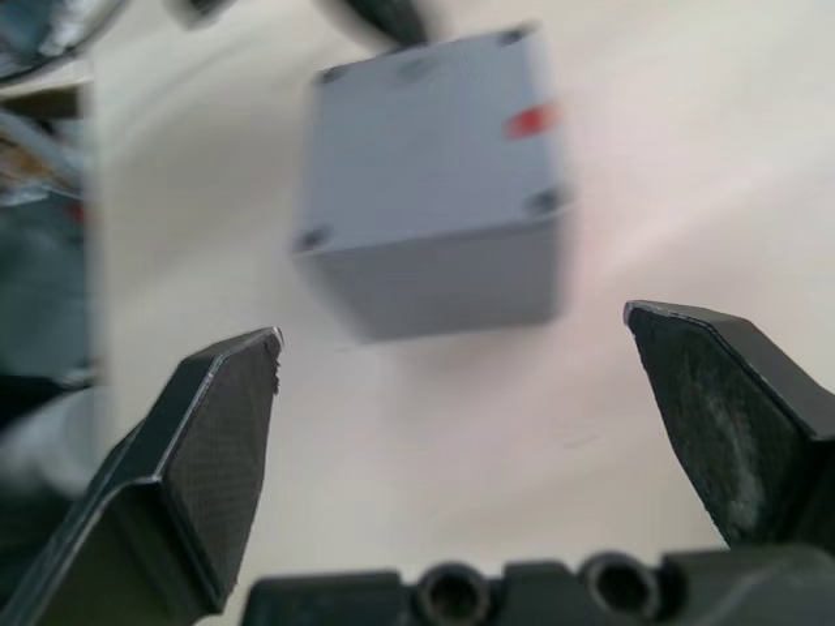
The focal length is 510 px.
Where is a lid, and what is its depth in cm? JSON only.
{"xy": [424, 142], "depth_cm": 13.8}
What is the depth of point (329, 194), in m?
0.135
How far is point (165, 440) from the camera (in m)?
0.063
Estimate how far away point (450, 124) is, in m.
0.139
